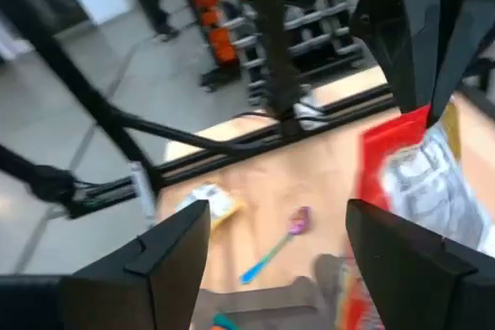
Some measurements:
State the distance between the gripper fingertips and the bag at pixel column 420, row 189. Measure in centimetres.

5.9cm.

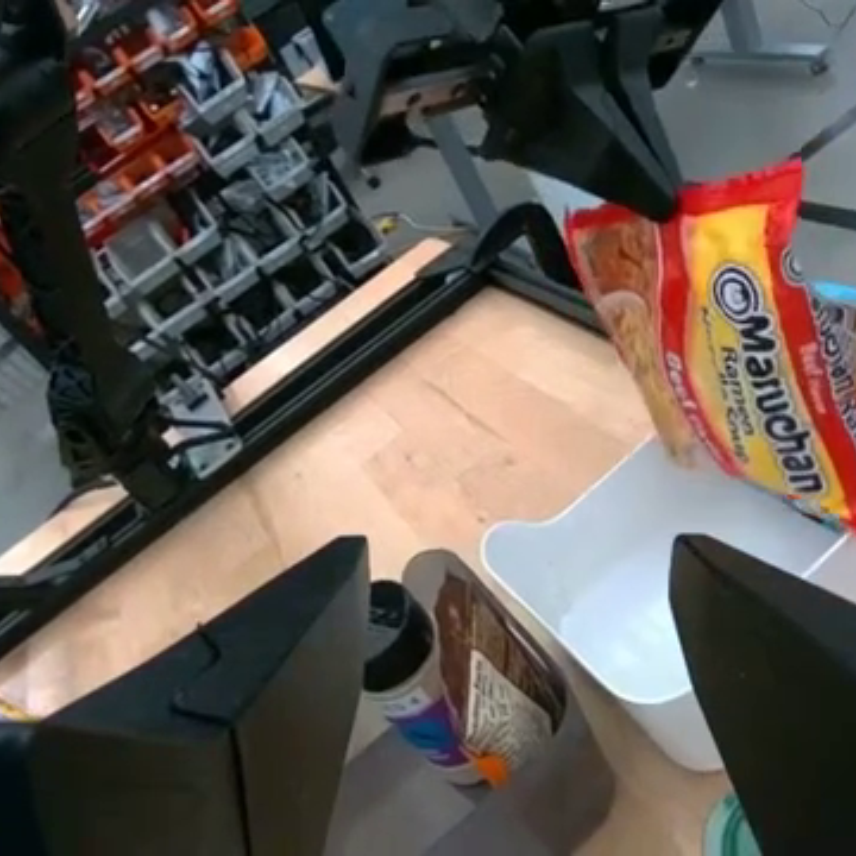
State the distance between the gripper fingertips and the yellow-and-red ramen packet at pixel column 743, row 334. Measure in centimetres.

20.5cm.

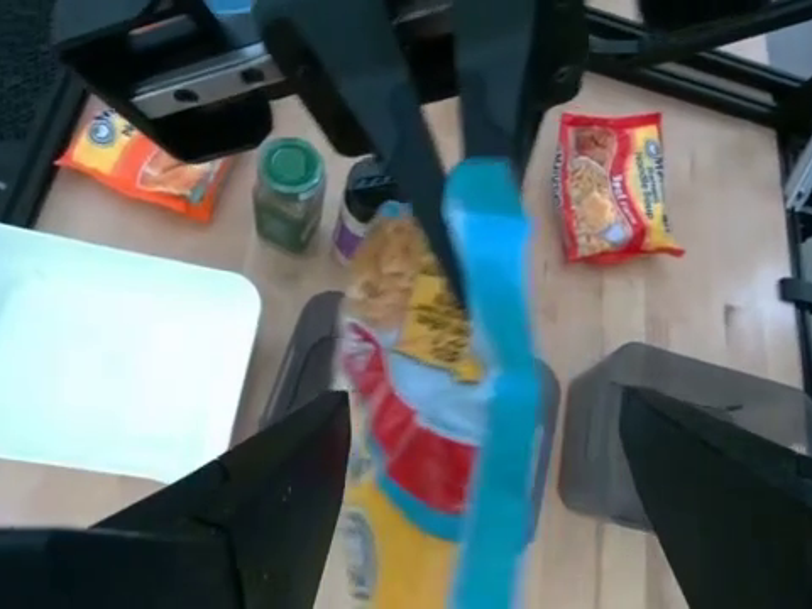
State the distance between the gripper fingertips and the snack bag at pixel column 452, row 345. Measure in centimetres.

1.7cm.

